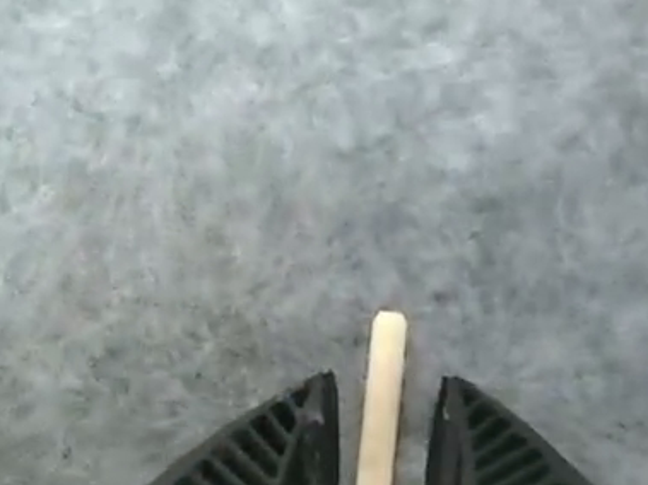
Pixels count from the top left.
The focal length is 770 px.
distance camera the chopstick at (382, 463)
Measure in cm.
13.0
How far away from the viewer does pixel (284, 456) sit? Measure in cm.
10.9
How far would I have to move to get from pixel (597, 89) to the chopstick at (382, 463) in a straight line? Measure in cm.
7.3
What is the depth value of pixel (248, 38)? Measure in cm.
14.3
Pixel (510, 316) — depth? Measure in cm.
12.9
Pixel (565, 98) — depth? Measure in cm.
12.9
